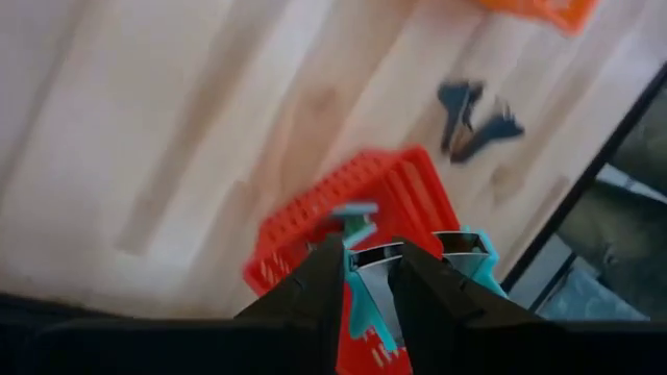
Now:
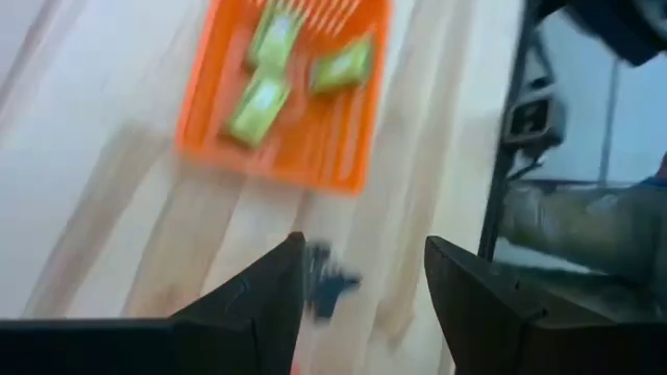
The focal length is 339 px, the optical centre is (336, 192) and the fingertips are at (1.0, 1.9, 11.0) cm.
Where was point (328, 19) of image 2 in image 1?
out of view
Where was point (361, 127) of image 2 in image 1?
out of view
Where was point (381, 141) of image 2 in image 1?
out of view
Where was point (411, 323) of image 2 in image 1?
[518, 190]
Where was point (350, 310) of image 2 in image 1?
[477, 163]
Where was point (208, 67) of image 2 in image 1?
out of view
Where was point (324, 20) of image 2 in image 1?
out of view
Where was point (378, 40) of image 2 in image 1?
out of view
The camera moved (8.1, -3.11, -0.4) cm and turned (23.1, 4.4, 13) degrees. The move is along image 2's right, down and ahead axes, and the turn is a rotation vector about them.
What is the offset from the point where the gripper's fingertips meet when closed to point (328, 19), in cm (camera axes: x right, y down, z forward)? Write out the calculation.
Same point in image 1: out of view, so can't triangulate
Estimated depth: about 26.7 cm
Right of the camera: about -0.6 cm
Down from the camera: about -13.8 cm
Offset = (right, down, depth) - fingertips = (-0.6, -13.8, 26.7) - (1.0, 1.9, 11.0) = (-1.6, -15.7, 15.7) cm
Between the fingers? no
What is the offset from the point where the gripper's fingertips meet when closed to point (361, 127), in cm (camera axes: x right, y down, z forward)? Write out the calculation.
Same point in image 1: out of view, so can't triangulate
Estimated depth: about 22.7 cm
Right of the camera = (x - centre x) * depth / focal length = (361 - 336) * 22.7 / 339 = 1.7 cm
Down from the camera = (y - centre y) * depth / focal length = (127 - 192) * 22.7 / 339 = -4.4 cm
Offset = (right, down, depth) - fingertips = (1.7, -4.4, 22.7) - (1.0, 1.9, 11.0) = (0.7, -6.3, 11.7) cm
Between the fingers? no
